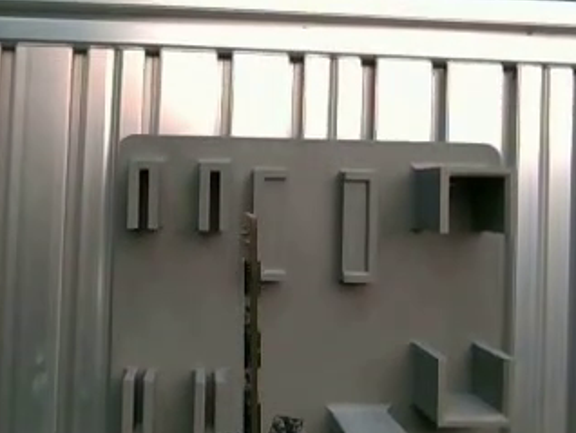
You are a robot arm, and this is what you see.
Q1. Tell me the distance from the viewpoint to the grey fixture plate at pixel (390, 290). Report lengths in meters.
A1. 0.40 m

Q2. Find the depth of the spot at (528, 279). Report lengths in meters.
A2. 0.41 m

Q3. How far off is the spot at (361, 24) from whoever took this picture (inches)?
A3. 16 in

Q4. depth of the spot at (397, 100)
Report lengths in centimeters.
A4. 40 cm

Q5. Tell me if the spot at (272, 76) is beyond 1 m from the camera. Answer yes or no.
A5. no

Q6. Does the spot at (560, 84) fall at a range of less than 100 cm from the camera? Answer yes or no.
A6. yes

